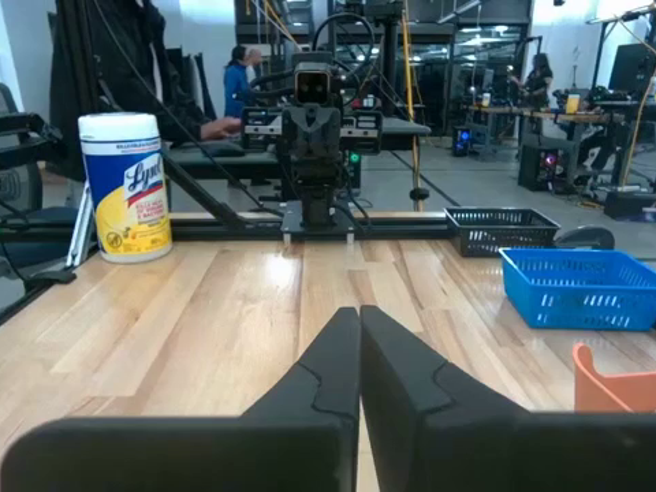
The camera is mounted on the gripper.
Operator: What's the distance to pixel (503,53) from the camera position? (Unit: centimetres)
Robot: About 531.5 centimetres from the camera.
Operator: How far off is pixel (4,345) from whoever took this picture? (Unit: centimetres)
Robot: About 44.3 centimetres.
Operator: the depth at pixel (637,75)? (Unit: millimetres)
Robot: Approximately 3768 millimetres.
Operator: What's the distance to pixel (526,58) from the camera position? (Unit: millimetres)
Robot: It's about 5273 millimetres away.
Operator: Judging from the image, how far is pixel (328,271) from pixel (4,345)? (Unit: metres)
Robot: 0.390 metres
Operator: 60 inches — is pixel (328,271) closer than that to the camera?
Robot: yes
